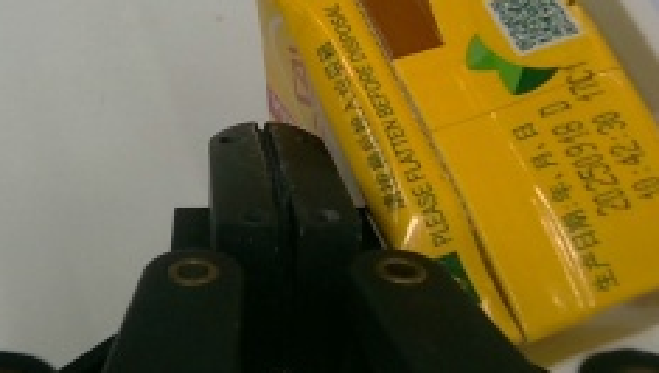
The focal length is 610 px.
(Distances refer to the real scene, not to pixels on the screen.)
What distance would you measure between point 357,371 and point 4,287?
146 millimetres

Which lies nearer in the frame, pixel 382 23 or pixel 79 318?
pixel 382 23

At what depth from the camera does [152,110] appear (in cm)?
19.5

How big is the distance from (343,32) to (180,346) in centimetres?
5.2

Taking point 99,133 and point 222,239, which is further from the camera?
point 99,133

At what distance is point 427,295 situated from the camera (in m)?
0.072

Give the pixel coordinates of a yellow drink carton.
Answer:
(486,133)

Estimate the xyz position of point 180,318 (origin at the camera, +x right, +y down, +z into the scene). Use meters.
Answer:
(-0.016, 0.014, 0.064)

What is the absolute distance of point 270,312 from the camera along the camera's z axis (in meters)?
0.080

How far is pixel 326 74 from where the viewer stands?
87 mm

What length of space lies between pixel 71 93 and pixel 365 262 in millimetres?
156

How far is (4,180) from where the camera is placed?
0.187 metres

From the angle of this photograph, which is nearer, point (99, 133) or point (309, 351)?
point (309, 351)

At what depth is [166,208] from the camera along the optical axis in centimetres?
18.6

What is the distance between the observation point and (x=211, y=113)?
0.195m

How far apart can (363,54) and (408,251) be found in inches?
1.20

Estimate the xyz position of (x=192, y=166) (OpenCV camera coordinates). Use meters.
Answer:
(-0.044, -0.006, 0.190)

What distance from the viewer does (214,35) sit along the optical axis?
0.202 m
